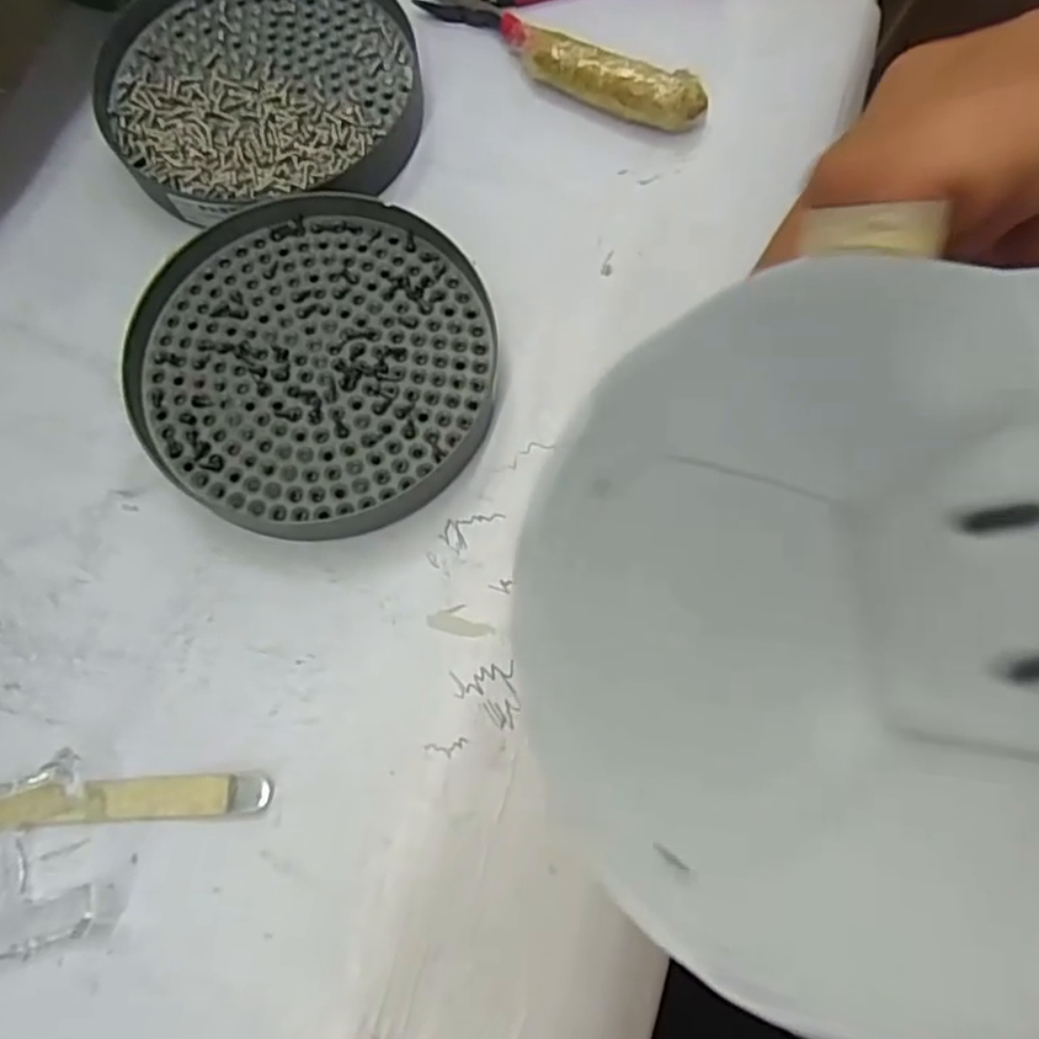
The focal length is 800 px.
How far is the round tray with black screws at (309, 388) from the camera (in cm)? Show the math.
Edges: (120, 367), (499, 367)
Physical size ≈ 12.2 cm
Size in the image = 499 - 120 = 379 px
Distance = focal length · physical size / size in the image = 800 · 12.2 / 379 = 25.8 cm
